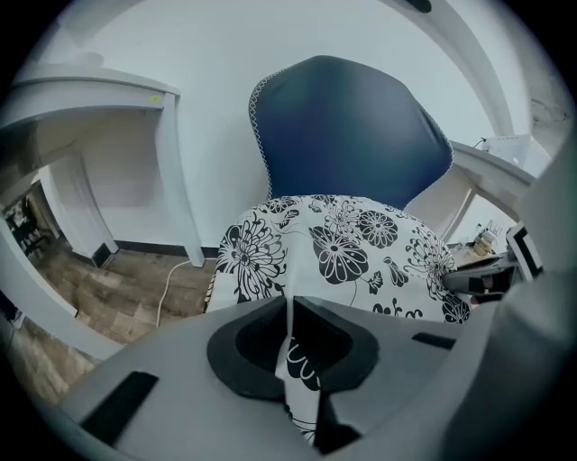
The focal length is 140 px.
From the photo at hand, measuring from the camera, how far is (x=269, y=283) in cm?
11.8

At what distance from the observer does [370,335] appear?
0.05m

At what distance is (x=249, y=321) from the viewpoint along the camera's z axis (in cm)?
6.1

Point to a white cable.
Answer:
(167,287)

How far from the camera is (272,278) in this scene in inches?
4.70

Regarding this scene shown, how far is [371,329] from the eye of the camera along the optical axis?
0.05 meters

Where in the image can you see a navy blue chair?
[351,126]

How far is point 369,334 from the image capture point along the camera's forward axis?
0.05m

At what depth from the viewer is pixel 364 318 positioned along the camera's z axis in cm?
6.3

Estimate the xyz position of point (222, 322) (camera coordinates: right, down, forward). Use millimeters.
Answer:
(-35, 50, 59)

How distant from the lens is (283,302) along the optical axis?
3.51 inches
